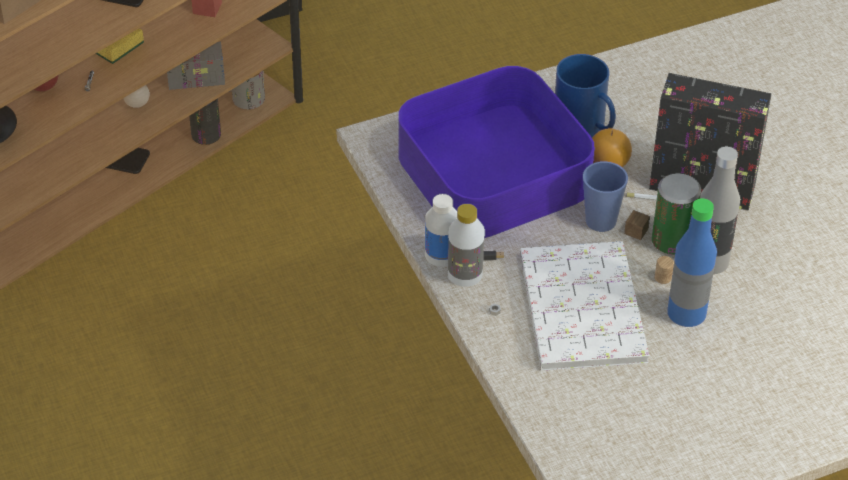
farther target (point 233,371, the cube at 637,225):
Point 233,371.
point 562,300 distance from viewpoint:
3.02 m.
the can at 673,210 depth:
3.03 m.
